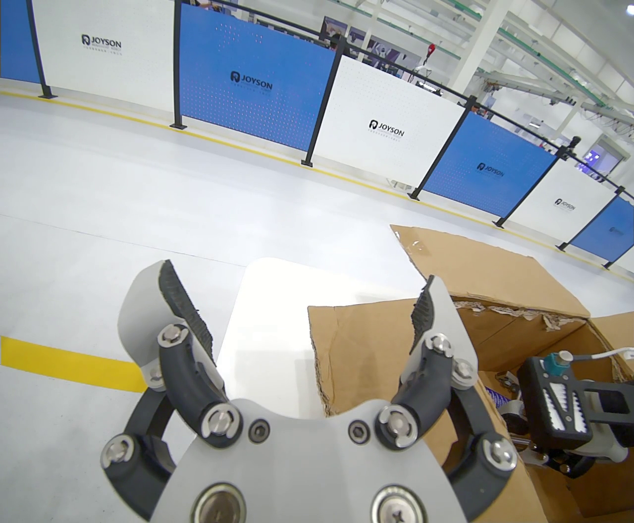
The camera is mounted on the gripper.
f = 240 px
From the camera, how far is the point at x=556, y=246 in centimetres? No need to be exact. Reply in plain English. The point at x=556, y=246 has a depth from the camera of 360 centimetres.
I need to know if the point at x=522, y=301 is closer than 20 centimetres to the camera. no
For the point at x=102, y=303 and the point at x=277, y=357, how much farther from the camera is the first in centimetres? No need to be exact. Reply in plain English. The distance from the camera to the point at x=102, y=303 exceeds that to the point at x=277, y=357 by 64 centimetres.
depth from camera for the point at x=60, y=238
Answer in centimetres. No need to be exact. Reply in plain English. Relative to the camera, the point at x=60, y=238 sits at a depth of 109 centimetres.
